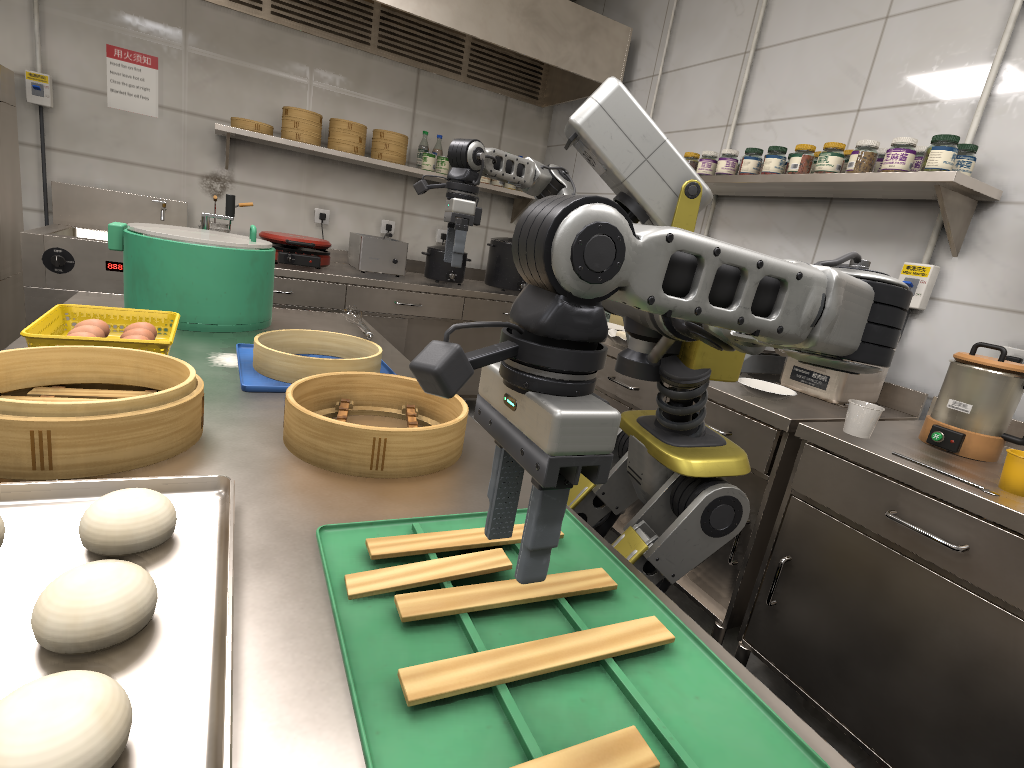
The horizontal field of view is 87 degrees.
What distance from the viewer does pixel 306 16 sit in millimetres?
2922

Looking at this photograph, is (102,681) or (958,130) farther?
(958,130)

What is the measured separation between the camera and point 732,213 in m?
2.416

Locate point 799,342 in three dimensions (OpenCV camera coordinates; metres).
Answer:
(0.212, -0.031, 0.402)

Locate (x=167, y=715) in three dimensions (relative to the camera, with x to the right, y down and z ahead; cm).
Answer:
(-22.2, 21.3, 35.1)

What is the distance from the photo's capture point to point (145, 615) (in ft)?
1.332

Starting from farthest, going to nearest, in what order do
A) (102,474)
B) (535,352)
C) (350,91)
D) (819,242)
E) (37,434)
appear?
(350,91)
(819,242)
(102,474)
(37,434)
(535,352)

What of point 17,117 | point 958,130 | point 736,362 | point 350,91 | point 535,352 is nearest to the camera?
point 535,352

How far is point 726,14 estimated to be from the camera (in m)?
2.470

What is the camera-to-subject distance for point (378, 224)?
3440 millimetres

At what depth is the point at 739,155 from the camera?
2.391 meters

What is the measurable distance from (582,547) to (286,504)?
0.344 m

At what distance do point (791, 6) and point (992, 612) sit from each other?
2267mm

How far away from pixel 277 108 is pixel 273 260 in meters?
2.116

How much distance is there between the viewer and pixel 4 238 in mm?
2405

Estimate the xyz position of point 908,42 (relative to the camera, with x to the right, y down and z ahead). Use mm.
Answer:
(1320, -1137, 1814)

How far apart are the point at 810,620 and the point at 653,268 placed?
144.4cm

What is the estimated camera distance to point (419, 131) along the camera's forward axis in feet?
11.093

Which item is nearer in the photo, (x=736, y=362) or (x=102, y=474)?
(x=102, y=474)

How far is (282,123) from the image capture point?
2881 mm

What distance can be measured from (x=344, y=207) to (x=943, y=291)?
297.4 cm

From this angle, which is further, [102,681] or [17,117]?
[17,117]

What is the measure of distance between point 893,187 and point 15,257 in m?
3.592
